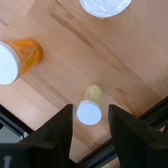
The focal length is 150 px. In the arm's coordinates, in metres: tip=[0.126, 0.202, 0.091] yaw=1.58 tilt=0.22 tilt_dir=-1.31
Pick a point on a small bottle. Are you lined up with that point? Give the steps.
Small bottle: at (89, 112)
Where the gripper would land: (102, 68)
Error right in the image ~ -0.007 m
Error up in the image ~ -0.027 m
Image right, in the arm's axes = (cos(yaw), sin(yaw)) = (cos(1.58), sin(1.58)) = (-0.009, 1.000)
Image up, in the arm's axes = (-sin(yaw), cos(yaw)) = (-1.000, -0.009)
Move = error right * image right + error up * image up = -0.007 * (-0.009, 1.000) + (-0.027) * (-1.000, -0.009) = (0.027, -0.007) m
New position = tip + move = (0.126, 0.202) + (0.027, -0.007) = (0.153, 0.195) m
Distance to move = sqrt(0.027**2 + (-0.007)**2) = 0.028 m
Lined up (within 0.02 m)? 0.028 >= 0.02, so no
